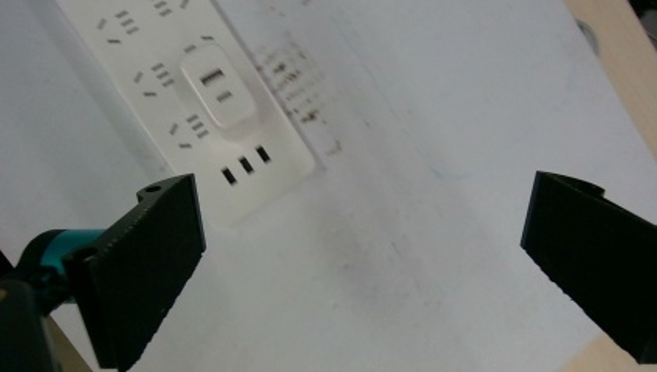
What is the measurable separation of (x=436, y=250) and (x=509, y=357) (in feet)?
0.380

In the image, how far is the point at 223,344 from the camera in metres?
0.255

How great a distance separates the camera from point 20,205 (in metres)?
0.237

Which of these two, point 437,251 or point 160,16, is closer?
point 160,16

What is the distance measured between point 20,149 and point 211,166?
14.0cm

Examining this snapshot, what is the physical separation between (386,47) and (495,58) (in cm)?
10.1

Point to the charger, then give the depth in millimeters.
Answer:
(216, 93), 231 millimeters

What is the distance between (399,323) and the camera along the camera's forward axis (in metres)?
0.277

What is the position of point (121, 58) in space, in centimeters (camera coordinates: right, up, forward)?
(-13.9, 8.6, 22.5)

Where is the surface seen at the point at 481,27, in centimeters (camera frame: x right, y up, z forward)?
(13.7, 14.1, 29.9)

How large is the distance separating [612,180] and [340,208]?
26.2cm

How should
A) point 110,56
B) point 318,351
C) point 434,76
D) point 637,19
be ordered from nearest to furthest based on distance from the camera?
point 110,56, point 318,351, point 434,76, point 637,19

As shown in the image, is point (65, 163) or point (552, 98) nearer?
point (65, 163)

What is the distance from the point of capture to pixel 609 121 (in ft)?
1.037

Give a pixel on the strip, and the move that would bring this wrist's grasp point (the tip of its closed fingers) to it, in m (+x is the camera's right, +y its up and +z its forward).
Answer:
(146, 86), offset (-0.132, 0.074, 0.114)

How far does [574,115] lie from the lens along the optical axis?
1.018 ft

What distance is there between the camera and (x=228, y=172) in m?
0.232

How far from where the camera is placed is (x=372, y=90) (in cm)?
28.0

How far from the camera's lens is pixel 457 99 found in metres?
0.292
